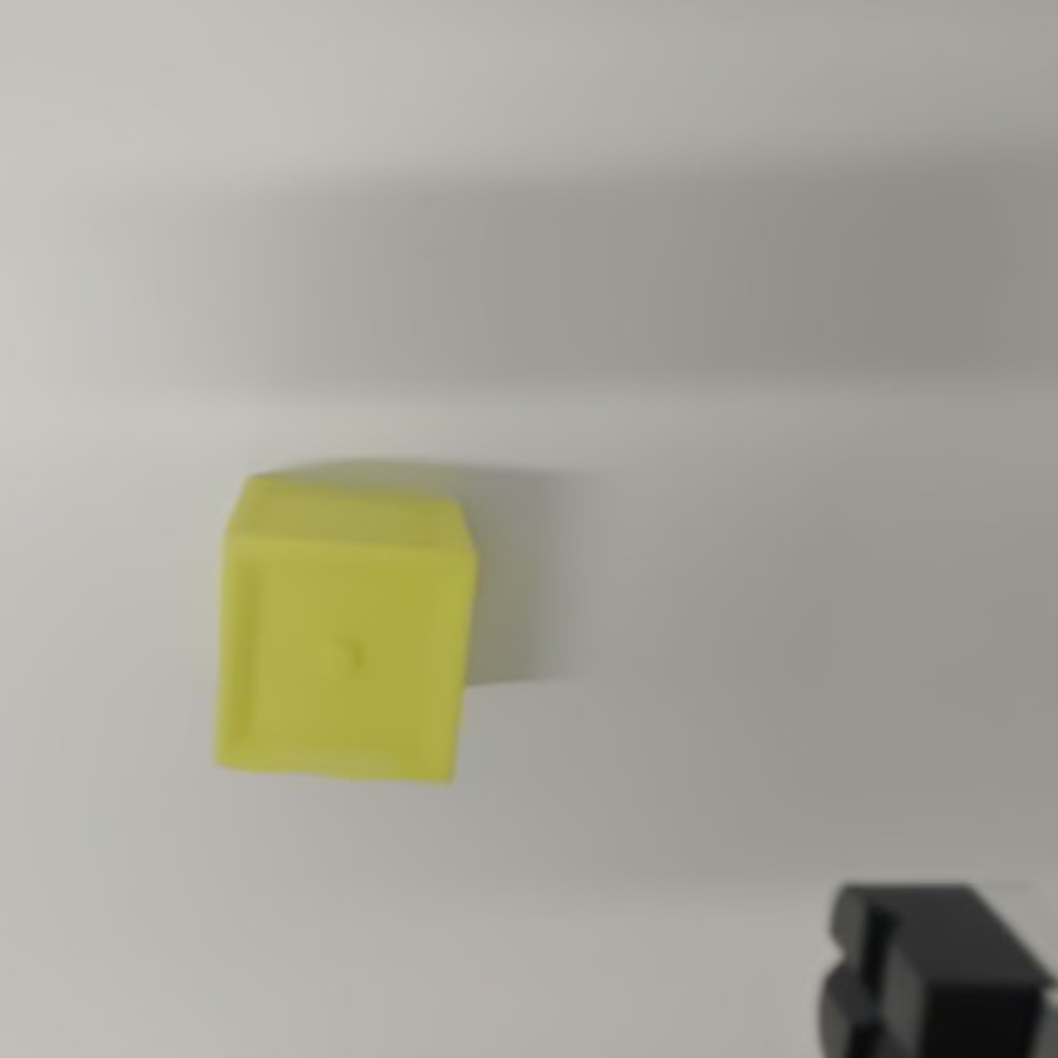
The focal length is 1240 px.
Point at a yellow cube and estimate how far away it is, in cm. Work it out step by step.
Position in the image: (348, 581)
Edge pixels: (223, 620), (468, 639)
Apparent size = √((468 - 223)² + (639 - 620)²) = 246 px
Real size ≈ 5.2 cm
Distance from the camera = focal length × real size / apparent size = 1240 × 5.2 / 246 = 26.2 cm
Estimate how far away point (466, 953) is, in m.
0.35
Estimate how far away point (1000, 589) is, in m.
0.32
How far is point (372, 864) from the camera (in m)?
0.34
